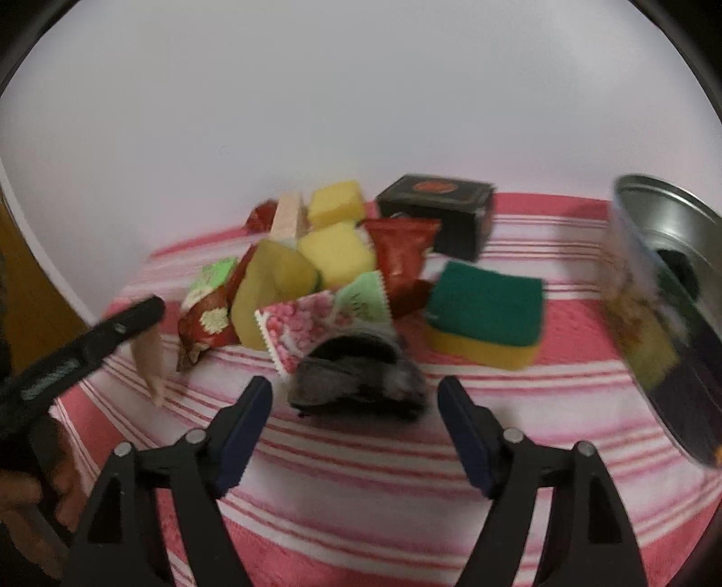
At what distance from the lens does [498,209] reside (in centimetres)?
24.9

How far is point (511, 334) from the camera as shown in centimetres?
12.7

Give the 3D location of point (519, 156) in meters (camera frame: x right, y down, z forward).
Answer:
(0.177, -0.161, 0.223)

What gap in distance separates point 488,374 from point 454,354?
0.080 ft

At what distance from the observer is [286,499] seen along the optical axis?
0.393 ft

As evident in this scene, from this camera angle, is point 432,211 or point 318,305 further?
point 432,211

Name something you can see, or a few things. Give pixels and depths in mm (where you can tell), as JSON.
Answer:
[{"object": "round metal tin", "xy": [668, 289]}, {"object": "pale sachet", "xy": [151, 364]}, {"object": "dark crumpled packet", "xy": [357, 384], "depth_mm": 123}, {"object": "green-topped sponge", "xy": [488, 312], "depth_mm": 139}, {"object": "pink-patterned sachet", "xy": [300, 332], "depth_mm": 161}]

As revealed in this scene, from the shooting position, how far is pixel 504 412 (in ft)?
0.404

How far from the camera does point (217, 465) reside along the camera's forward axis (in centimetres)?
6.4

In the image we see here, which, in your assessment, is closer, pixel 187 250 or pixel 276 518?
pixel 276 518

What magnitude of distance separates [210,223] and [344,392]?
37.7 centimetres

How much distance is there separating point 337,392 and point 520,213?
254 mm

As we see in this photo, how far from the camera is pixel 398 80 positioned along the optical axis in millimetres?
198

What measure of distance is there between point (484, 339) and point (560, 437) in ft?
0.234

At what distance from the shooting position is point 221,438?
71mm

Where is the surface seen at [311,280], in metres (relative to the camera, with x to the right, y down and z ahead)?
(-0.029, -0.018, 0.185)

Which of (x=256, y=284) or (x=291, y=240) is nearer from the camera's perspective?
(x=256, y=284)

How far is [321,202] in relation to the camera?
29.0 cm
